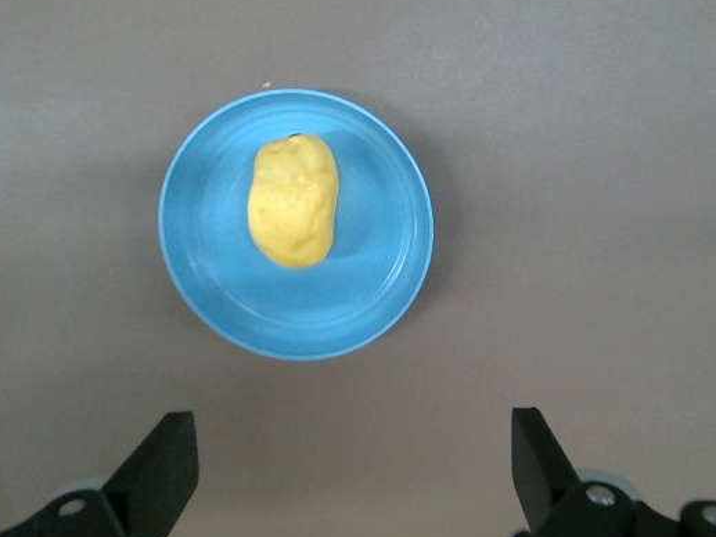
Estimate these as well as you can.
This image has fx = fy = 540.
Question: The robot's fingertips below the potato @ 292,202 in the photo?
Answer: yes

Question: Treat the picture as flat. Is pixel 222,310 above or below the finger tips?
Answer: above

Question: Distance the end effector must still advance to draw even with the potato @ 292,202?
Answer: approx. 19.8 cm

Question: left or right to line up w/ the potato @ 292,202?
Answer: left

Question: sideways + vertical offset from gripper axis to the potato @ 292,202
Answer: 5.1 cm to the left; 5.2 cm up

